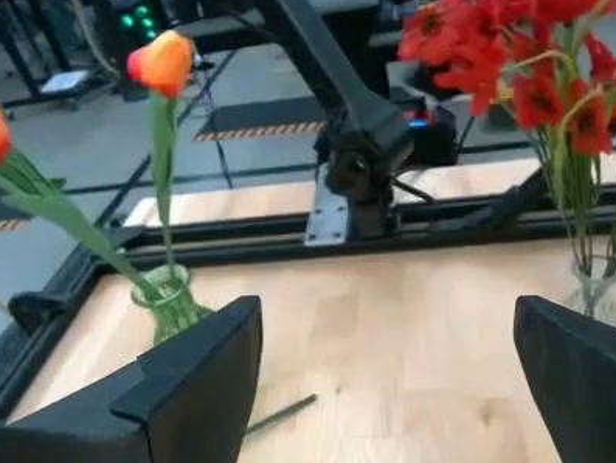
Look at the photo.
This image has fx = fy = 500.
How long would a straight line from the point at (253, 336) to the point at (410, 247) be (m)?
0.511 m
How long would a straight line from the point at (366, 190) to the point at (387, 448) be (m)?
0.268 m
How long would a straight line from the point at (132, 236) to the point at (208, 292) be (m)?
0.174 m
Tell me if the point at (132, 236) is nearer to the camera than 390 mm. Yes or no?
no
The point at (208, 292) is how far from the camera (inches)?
24.0 in
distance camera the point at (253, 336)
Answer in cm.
9.8 cm
